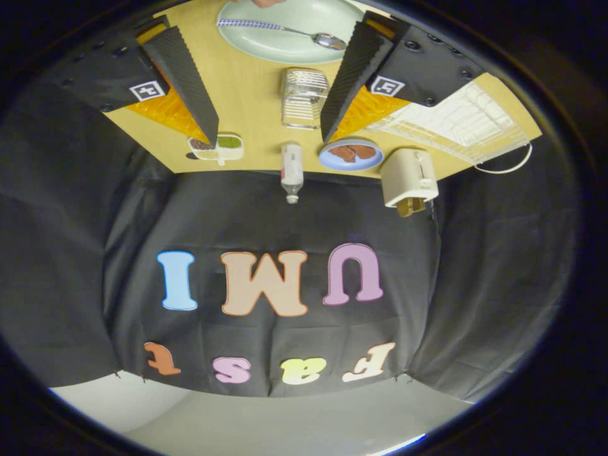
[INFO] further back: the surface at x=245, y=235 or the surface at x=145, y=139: The surface at x=245, y=235
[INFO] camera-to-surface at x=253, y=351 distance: 78.6cm
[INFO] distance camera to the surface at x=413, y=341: 91.5cm
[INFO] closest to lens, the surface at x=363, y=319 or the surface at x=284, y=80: The surface at x=284, y=80
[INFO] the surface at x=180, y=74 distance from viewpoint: 5.2cm
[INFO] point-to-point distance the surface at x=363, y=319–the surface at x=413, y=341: 44.6cm
